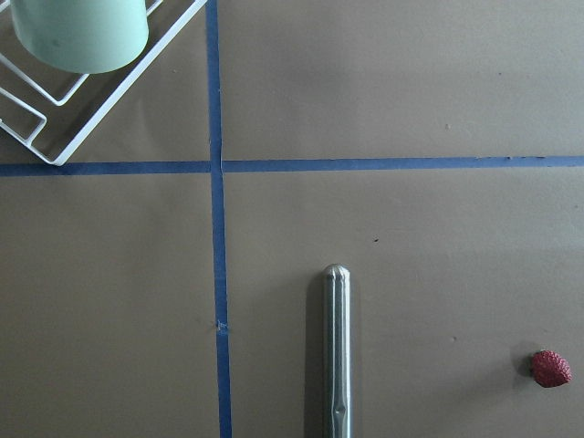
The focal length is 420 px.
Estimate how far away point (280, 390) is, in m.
0.361
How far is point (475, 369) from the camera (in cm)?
38.5
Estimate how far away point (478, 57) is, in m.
0.384
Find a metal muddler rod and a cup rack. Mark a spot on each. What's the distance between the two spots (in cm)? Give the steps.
Metal muddler rod: pixel (338, 352), depth ≈ 35.2 cm
Cup rack: pixel (54, 109), depth ≈ 33.3 cm
Offset in the image plane ≈ 29.9 cm
Depth offset = 35.2 − 33.3 = 1.9 cm
Distance = √(offset in the image plane² + depth offset²) = √(29.9² + 1.9²) = 30.0 cm
